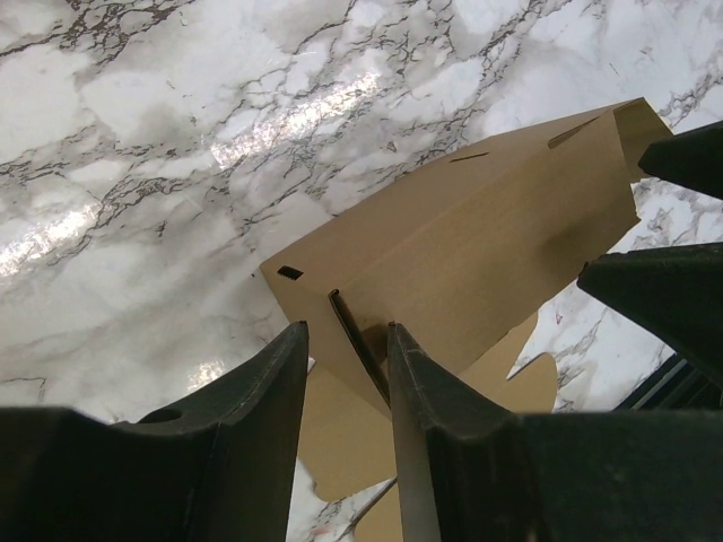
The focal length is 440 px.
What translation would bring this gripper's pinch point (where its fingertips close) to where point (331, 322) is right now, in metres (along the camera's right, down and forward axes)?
(-0.005, -0.003, 0.004)

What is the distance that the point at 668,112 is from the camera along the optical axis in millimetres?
360

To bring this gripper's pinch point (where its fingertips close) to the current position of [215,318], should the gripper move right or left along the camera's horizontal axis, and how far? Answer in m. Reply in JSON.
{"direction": "left", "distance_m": 0.069}

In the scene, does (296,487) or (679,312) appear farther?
(296,487)

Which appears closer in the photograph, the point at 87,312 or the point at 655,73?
the point at 87,312

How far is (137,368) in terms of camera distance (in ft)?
0.690

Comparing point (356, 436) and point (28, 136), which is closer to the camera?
point (28, 136)

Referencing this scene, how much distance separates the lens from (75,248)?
194 millimetres

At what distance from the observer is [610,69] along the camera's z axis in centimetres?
32.7

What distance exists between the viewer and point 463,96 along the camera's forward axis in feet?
0.896

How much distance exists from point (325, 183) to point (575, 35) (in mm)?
218

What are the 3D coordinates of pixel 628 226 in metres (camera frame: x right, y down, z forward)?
(0.118, -0.022, 0.195)

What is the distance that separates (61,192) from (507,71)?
10.35 inches

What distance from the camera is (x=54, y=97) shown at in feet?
0.608

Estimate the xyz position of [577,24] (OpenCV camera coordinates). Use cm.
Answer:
(15.0, -17.8, 30.8)

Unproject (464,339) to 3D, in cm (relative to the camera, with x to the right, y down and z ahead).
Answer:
(3.7, 2.3, 16.4)

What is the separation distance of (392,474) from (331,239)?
164mm

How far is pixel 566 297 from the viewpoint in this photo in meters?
0.331

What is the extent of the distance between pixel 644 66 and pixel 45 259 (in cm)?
41.9

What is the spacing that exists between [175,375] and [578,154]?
0.210m

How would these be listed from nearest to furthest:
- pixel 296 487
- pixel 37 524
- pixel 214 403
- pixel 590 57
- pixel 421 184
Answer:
pixel 37 524 < pixel 214 403 < pixel 421 184 < pixel 296 487 < pixel 590 57

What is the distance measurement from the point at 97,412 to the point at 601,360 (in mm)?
352

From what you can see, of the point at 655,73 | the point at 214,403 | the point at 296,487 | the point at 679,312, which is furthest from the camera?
the point at 655,73

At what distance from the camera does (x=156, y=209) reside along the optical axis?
0.207 meters

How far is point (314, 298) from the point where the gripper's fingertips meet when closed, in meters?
0.017

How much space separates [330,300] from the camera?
0.464 ft

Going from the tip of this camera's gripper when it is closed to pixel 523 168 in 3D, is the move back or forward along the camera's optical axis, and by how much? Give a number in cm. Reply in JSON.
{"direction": "forward", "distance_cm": 1.9}
